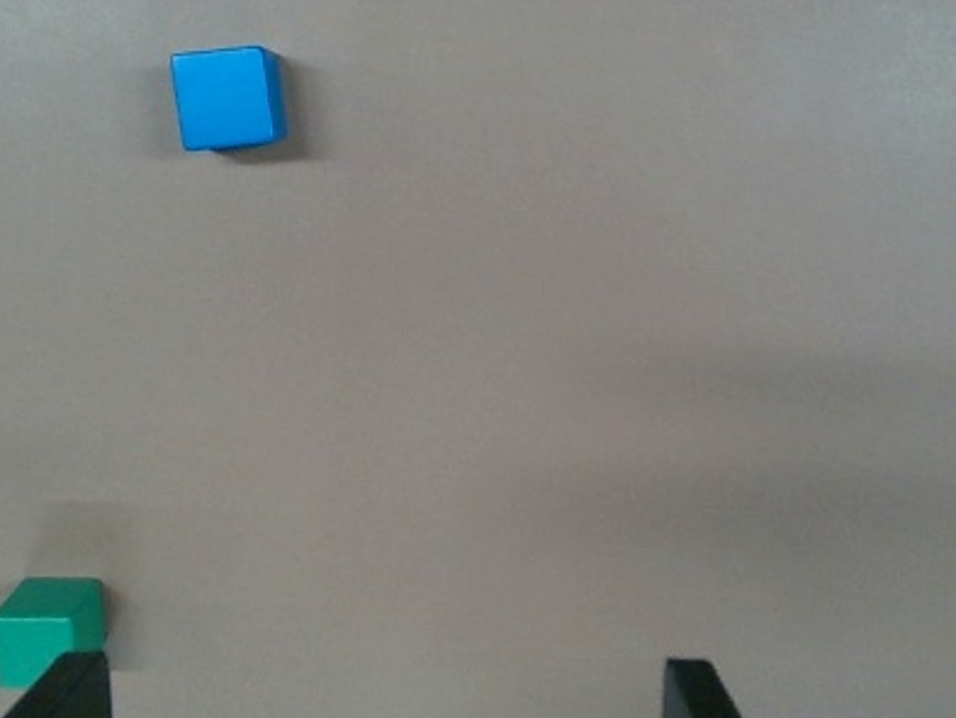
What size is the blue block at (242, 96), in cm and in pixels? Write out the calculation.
Actual size ≈ 5.3 cm
Opposite edges: (176, 104), (280, 93)
Size in pixels = √((280 - 176)² + (104 - 93)²) = 105 px
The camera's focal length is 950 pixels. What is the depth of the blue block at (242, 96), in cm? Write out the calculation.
Distance from the camera = focal length × actual size / size in pixels = 950 × 5.3 / 105 = 48.0 cm
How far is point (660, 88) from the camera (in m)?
0.539
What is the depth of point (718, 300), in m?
0.568
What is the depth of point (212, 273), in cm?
55.6
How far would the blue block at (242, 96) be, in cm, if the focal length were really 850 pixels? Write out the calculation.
Distance from the camera = focal length × actual size / size in pixels = 850 × 5.3 / 105 = 42.9 cm
